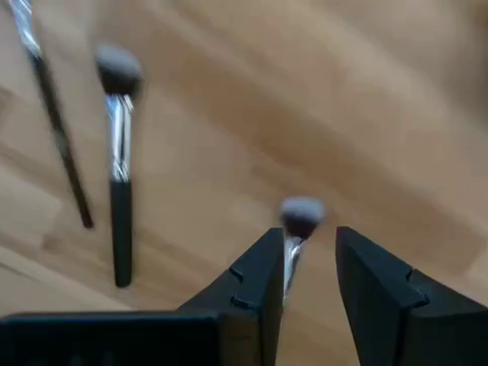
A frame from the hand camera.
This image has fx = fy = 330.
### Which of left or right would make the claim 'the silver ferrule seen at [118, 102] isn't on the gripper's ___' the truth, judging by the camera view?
Right.

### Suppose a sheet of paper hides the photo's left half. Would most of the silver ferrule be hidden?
Yes.

